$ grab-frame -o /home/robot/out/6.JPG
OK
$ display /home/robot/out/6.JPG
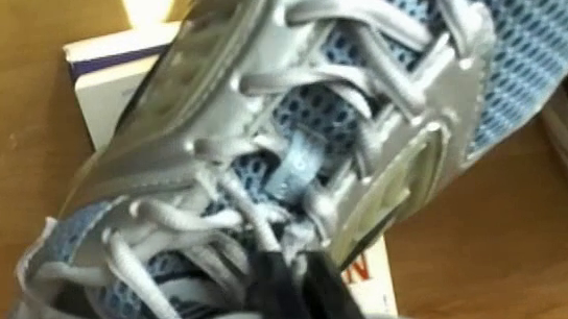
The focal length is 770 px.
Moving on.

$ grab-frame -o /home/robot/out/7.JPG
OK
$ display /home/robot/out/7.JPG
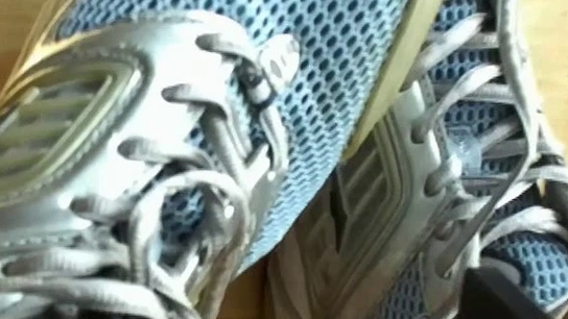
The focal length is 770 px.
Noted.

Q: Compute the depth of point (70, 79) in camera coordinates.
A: ~179 millimeters
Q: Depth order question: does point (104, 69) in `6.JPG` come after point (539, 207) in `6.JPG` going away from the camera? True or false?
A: false
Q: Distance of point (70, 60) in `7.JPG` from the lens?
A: ~182 millimeters
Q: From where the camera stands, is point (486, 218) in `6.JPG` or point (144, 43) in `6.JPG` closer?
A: point (144, 43) in `6.JPG`
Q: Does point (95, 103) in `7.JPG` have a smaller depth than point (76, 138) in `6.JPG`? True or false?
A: true
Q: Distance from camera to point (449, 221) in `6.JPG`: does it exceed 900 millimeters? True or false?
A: false
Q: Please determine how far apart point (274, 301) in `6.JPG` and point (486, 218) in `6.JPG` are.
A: ~261 millimeters
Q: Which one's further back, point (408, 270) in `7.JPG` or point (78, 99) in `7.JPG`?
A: point (408, 270) in `7.JPG`
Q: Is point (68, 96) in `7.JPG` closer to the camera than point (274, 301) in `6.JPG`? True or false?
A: false
